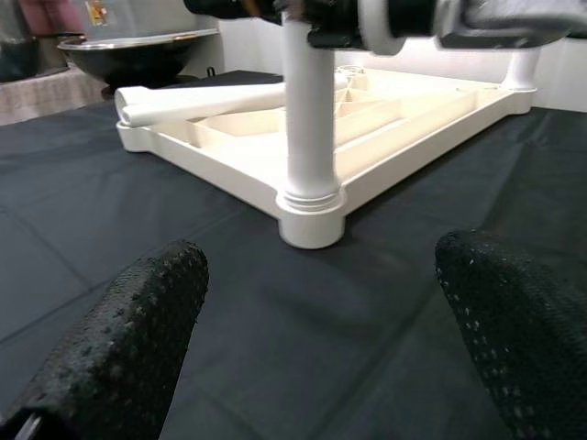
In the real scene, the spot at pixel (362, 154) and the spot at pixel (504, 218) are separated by 137 millimeters, point to point.
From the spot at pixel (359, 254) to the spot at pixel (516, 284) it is 194 millimeters.
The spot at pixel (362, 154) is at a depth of 357 millimeters.
